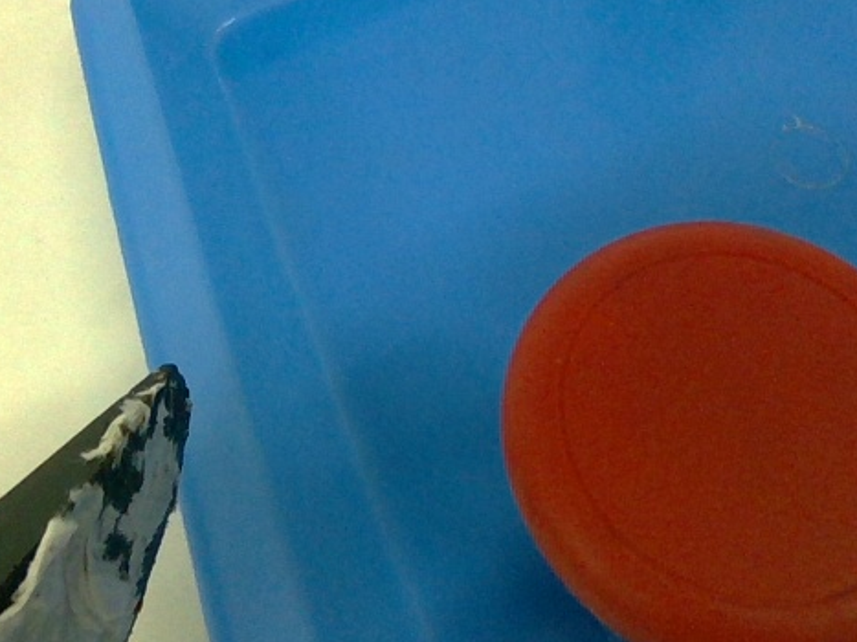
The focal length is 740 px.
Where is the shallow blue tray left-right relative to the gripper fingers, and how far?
Left by 0.016 m.
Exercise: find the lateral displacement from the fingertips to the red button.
Right by 0.018 m.
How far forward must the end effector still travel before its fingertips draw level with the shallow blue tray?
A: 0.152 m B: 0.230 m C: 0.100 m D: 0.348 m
C
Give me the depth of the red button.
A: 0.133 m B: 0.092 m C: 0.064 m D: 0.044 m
C
